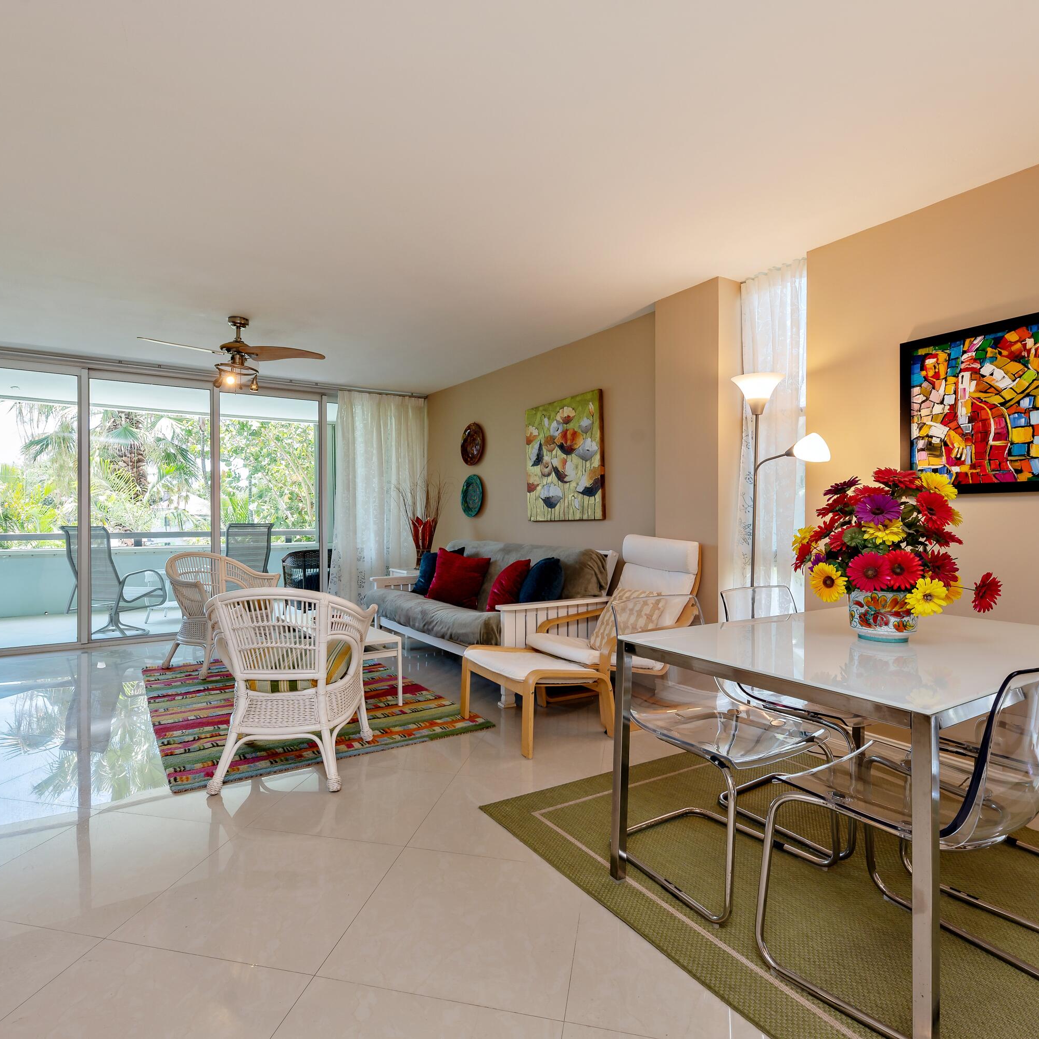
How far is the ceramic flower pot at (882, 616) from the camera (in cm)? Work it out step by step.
Edges: (849, 617), (917, 617)
Physical size: about 21.1 cm
Size in pixels = 917 - 849 = 68 px
Focal length: about 610 px
Distance from the camera = focal length * physical size / size in pixels = 610 * 21.1 / 68 = 189.3 cm
